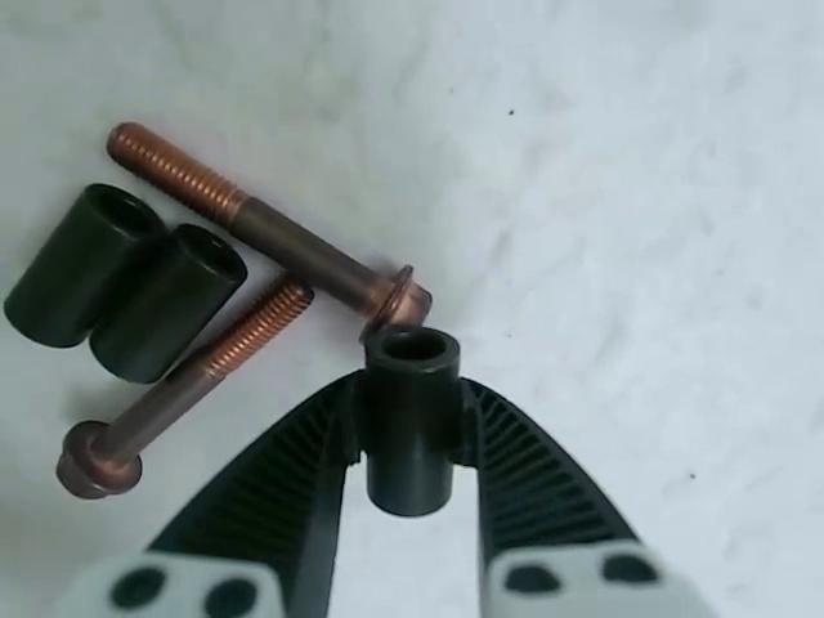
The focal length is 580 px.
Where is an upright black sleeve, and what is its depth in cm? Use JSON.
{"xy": [412, 426], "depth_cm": 11.5}
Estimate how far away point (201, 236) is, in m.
0.125
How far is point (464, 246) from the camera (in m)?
0.134
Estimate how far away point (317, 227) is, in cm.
13.1
